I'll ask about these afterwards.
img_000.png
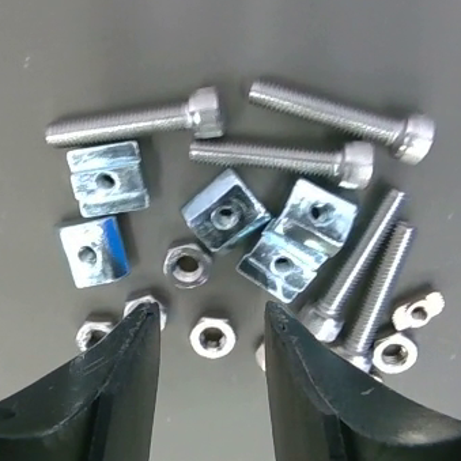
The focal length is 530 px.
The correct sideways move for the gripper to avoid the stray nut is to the left.
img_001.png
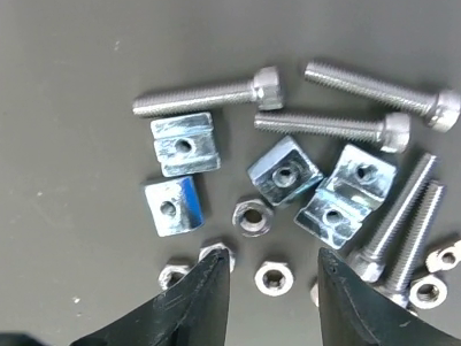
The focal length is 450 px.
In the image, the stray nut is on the right.
